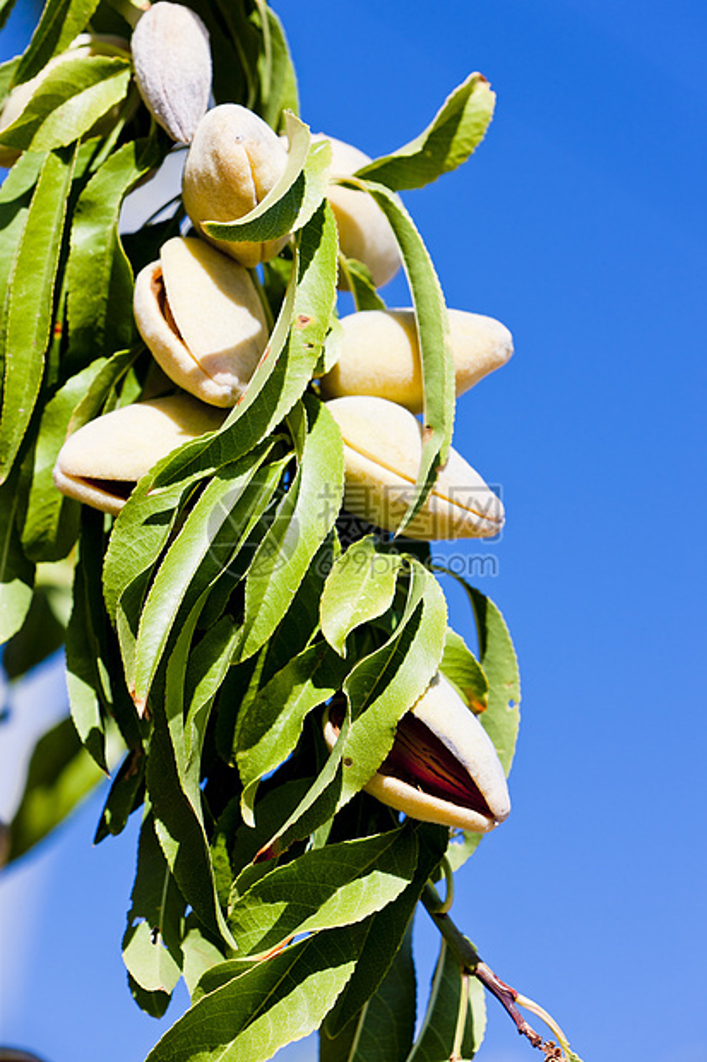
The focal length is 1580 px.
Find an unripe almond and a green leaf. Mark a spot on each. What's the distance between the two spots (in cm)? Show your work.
Unripe almond: at (399, 355), depth: about 32.7 cm
Green leaf: at (428, 343), depth: about 31.9 cm
Offset across the image: about 0.6 cm
Depth offset = 32.7 - 31.9 = 0.8 cm
Distance = sqrt(offset across the image^2 + depth offset^2) = sqrt(0.6^2 + 0.8^2) = 1.0 cm
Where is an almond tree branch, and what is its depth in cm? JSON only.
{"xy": [480, 968], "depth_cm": 30.8}
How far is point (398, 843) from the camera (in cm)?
30.2
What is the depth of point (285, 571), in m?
0.297
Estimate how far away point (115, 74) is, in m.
0.350
